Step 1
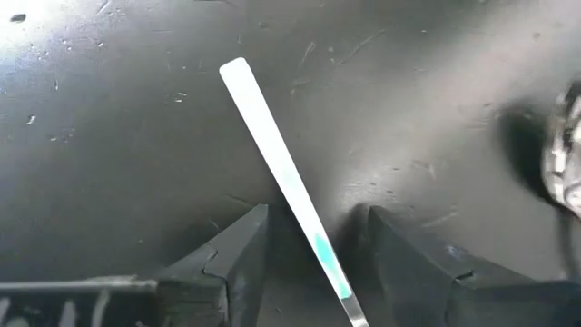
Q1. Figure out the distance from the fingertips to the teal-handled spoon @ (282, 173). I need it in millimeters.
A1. 22mm

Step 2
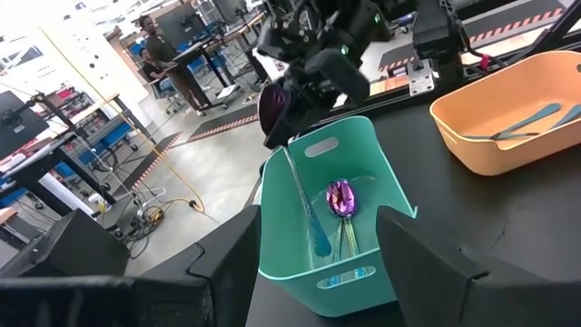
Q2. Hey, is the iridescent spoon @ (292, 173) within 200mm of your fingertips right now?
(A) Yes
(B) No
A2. (B)

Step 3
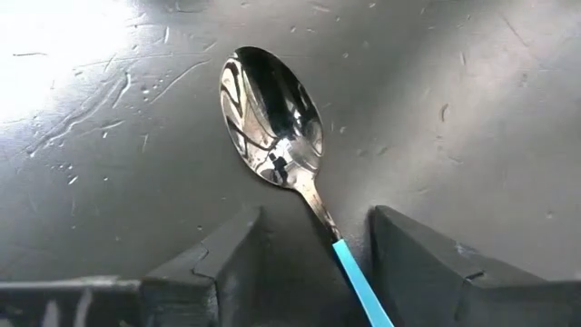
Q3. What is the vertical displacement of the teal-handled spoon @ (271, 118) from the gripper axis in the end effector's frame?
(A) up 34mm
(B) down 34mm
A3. (A)

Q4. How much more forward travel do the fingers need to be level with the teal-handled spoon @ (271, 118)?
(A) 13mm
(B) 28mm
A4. (A)

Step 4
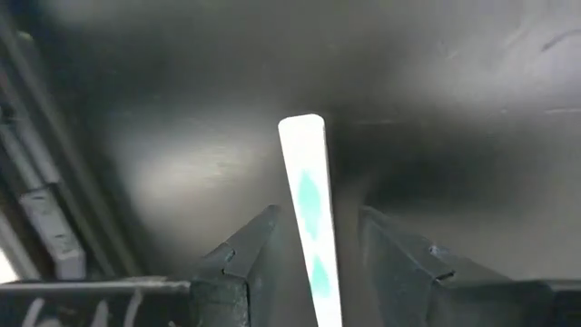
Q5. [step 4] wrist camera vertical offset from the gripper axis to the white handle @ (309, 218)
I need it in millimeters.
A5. down 2mm

